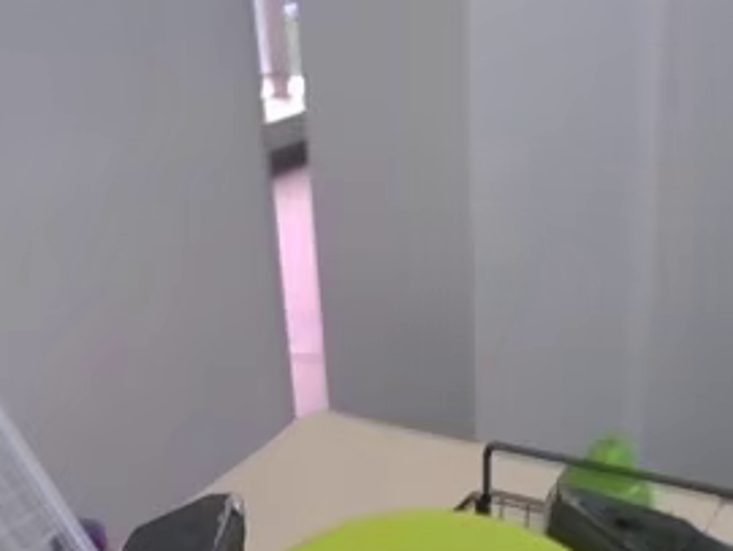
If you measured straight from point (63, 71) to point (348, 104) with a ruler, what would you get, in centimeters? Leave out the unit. 30
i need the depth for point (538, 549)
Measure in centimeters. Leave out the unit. 8
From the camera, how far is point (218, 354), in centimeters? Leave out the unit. 100
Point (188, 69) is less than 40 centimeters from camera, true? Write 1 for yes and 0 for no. 0
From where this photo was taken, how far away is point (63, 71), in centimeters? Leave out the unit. 84
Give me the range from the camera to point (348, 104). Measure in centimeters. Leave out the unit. 105
